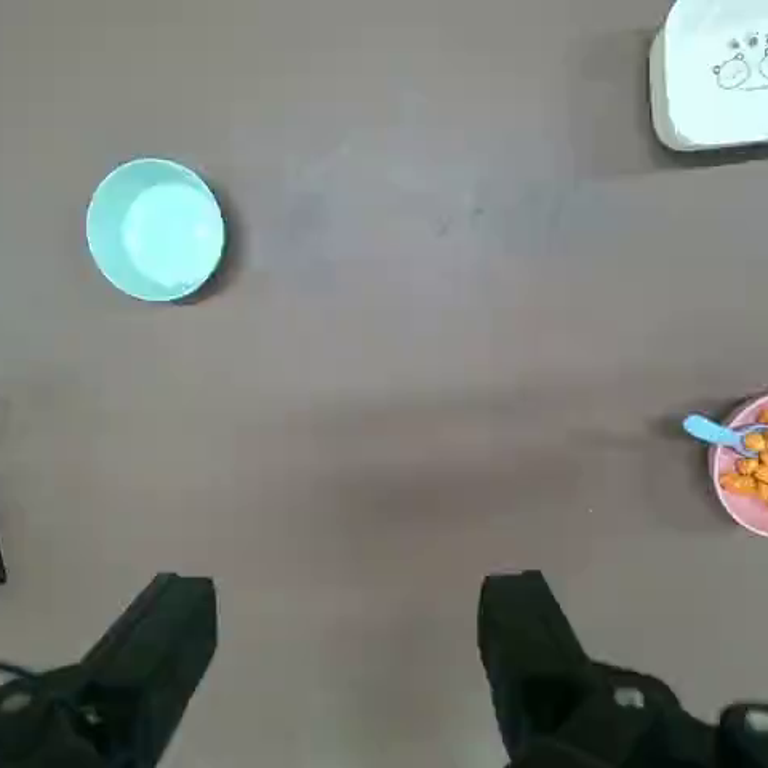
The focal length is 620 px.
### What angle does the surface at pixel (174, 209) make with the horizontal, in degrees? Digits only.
4

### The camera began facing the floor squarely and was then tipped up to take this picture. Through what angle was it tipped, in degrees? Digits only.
9

